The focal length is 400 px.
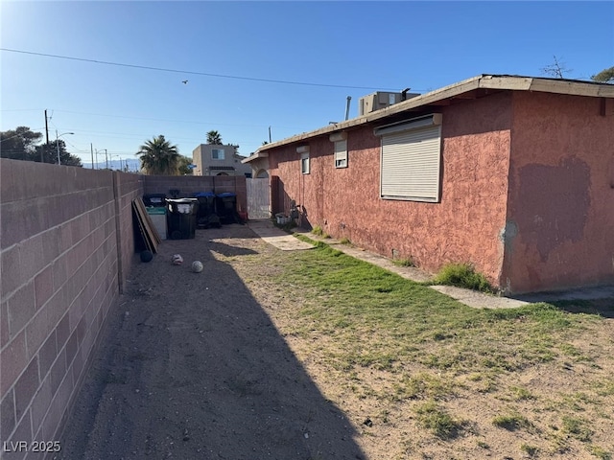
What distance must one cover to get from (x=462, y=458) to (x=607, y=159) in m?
5.76

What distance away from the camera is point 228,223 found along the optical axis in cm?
1594

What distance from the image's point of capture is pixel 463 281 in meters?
6.32

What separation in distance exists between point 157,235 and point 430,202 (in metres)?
7.46

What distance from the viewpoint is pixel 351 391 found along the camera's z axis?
10.8 feet

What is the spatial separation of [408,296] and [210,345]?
3.03 metres

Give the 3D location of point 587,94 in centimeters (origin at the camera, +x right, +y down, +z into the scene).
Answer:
(378, -183, 536)

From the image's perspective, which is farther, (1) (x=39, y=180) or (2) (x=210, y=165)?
(2) (x=210, y=165)

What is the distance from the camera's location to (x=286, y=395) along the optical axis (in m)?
3.24

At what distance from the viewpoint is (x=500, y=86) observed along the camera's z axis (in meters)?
5.22

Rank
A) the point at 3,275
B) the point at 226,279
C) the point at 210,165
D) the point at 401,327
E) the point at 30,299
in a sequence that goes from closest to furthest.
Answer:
the point at 3,275
the point at 30,299
the point at 401,327
the point at 226,279
the point at 210,165

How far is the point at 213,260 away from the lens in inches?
356

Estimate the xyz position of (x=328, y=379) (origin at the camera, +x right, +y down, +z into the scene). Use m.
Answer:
(0.19, 1.32, 3.50)

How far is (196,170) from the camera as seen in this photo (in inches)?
2062

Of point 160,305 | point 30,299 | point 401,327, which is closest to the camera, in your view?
point 30,299

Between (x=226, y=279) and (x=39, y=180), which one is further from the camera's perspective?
(x=226, y=279)

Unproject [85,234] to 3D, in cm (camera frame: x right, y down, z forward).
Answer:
(-203, 4, 365)

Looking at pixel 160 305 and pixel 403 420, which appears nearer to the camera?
pixel 403 420

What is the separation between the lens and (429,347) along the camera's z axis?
4.12m

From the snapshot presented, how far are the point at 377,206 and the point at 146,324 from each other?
5.95 m

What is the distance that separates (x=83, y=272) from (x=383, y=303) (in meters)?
3.76

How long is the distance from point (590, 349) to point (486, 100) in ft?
12.1

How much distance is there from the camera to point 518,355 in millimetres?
3908
